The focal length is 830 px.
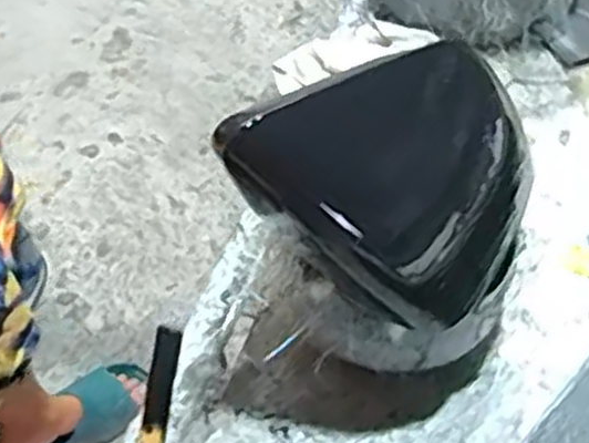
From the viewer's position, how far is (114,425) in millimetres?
1320

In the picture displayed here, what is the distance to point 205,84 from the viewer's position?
5.989ft

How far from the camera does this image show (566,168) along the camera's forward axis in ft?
2.237

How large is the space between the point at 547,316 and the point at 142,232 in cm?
109.7

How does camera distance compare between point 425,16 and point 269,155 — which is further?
point 425,16

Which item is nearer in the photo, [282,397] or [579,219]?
[282,397]

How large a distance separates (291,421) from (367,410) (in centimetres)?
4.9

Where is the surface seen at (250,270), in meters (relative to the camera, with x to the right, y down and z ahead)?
(-0.031, 0.036, 0.624)

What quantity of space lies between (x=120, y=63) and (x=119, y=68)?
0.013m

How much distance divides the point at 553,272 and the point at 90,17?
157.8 cm

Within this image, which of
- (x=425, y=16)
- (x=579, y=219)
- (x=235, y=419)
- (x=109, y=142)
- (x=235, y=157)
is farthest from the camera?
(x=109, y=142)

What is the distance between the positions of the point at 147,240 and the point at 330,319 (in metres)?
1.091

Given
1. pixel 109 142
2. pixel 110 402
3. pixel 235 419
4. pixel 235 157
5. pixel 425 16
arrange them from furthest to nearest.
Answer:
pixel 109 142
pixel 110 402
pixel 425 16
pixel 235 419
pixel 235 157

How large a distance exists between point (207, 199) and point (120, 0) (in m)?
0.652

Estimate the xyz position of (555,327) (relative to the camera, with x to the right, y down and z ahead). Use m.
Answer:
(0.187, 0.076, 0.585)

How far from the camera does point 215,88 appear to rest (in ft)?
5.977

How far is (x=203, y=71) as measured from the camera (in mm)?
1853

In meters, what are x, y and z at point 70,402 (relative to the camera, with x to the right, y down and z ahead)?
(-0.318, 0.258, 1.252)

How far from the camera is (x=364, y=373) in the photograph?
559mm

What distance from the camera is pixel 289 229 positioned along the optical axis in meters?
0.478

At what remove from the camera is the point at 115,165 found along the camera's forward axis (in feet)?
5.561

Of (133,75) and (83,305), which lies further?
(133,75)

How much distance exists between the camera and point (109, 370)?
1378 mm
